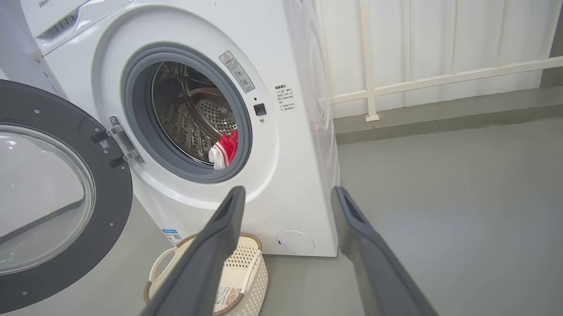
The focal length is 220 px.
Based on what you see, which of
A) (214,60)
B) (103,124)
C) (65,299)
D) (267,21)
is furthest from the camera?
(65,299)

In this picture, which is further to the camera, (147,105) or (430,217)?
(430,217)

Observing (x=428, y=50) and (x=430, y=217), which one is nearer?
(x=430, y=217)

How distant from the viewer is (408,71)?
104.8 cm

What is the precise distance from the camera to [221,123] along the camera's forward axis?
35.39 inches

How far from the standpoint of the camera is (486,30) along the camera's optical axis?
2.924ft

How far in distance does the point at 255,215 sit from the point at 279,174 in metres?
0.164

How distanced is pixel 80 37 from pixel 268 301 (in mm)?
748

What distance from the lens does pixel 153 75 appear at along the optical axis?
538 millimetres

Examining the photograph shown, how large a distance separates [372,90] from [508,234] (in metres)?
0.793

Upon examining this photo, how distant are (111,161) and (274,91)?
0.461 m

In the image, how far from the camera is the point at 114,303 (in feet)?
2.209

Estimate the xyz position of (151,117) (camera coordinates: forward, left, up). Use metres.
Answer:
(0.599, 0.362, 0.112)

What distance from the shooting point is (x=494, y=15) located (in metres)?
0.854

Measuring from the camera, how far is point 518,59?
0.909 m

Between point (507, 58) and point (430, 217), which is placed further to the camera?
point (507, 58)

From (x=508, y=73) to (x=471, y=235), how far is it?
907mm

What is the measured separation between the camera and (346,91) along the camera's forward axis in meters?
1.142

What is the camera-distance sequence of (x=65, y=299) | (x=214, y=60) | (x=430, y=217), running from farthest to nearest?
(x=65, y=299) > (x=430, y=217) > (x=214, y=60)

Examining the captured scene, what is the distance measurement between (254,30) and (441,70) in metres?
1.075

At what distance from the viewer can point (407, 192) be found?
755 mm

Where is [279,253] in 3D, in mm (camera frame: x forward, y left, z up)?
(646, 6, -290)

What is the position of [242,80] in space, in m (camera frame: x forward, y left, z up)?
(0.417, 0.074, 0.150)
